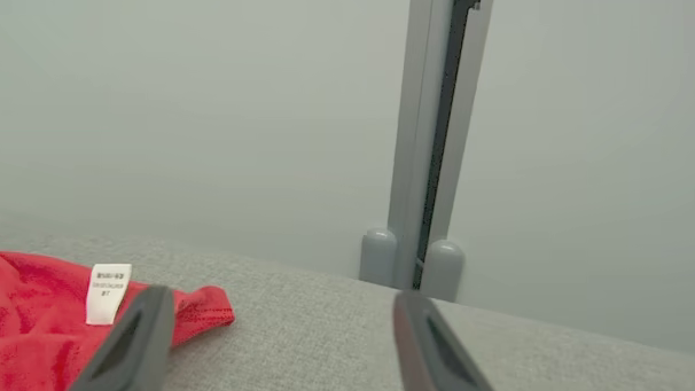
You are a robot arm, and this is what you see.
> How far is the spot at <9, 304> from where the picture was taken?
9.8 inches
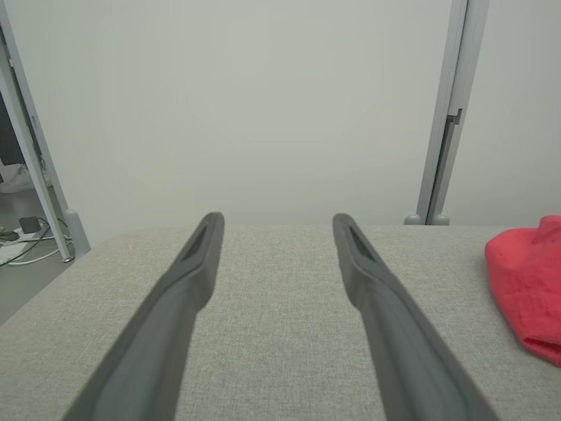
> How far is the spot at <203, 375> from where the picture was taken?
9.1 inches
